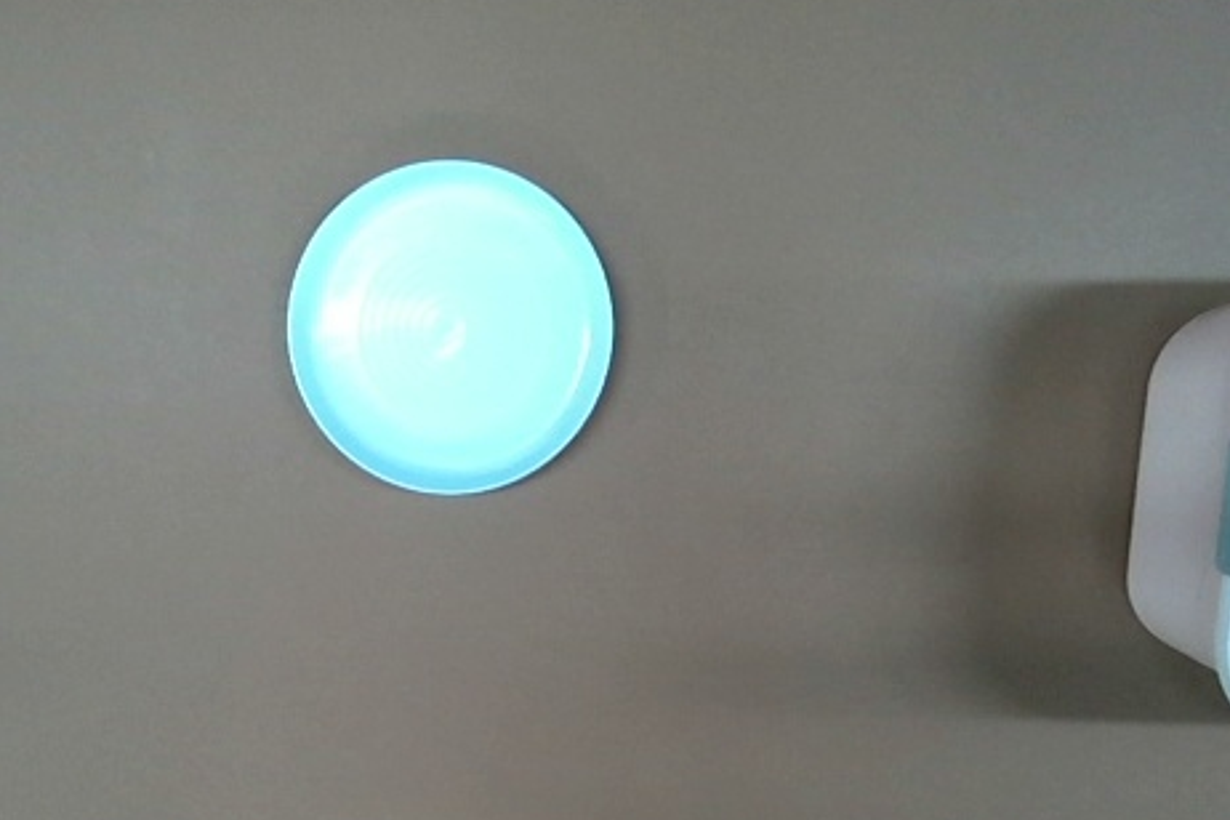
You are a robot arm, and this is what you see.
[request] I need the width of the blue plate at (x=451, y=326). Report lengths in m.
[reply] 0.185 m.
